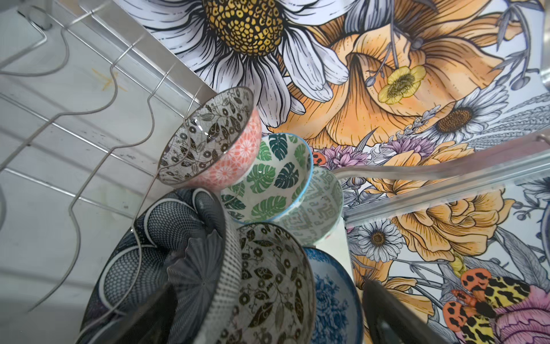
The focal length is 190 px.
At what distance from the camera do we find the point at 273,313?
0.608ft

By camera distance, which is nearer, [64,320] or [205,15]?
[64,320]

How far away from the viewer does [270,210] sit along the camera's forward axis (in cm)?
25.1

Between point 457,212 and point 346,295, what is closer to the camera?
point 346,295

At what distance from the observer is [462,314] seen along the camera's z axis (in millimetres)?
402

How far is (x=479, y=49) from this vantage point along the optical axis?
265mm

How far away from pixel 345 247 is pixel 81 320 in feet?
1.695

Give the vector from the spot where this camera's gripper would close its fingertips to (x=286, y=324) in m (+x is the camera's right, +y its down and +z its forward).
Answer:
(0.017, 0.072, 0.083)

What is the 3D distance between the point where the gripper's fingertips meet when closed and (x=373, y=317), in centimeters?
5.0

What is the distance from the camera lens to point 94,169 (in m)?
0.180

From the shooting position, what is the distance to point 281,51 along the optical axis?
0.907 feet

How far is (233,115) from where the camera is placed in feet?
0.749

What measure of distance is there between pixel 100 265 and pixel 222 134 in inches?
6.57

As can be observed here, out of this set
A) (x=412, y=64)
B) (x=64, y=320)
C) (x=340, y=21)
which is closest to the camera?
(x=64, y=320)

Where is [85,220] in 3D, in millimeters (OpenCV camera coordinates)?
(-159, 31, 167)

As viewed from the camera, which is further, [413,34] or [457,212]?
[457,212]

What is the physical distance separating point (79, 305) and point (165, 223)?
0.082 metres

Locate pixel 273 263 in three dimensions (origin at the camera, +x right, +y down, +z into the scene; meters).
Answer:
(0.004, 0.080, 0.204)

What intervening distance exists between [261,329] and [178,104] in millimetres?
256

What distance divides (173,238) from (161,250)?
1.2cm

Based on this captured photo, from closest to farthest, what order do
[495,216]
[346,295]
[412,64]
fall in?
[346,295], [412,64], [495,216]

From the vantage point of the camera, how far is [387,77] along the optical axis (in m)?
0.297

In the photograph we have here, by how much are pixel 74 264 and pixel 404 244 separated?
64.8 cm

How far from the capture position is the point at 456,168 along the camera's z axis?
0.211 meters

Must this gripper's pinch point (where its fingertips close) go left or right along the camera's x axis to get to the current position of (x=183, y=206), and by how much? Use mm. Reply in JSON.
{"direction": "left", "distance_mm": 69}

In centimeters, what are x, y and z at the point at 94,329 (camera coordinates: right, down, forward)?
(-11.1, 8.7, 12.2)

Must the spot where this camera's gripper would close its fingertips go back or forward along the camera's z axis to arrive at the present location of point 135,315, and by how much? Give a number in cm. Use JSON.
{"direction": "back", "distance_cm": 2.7}
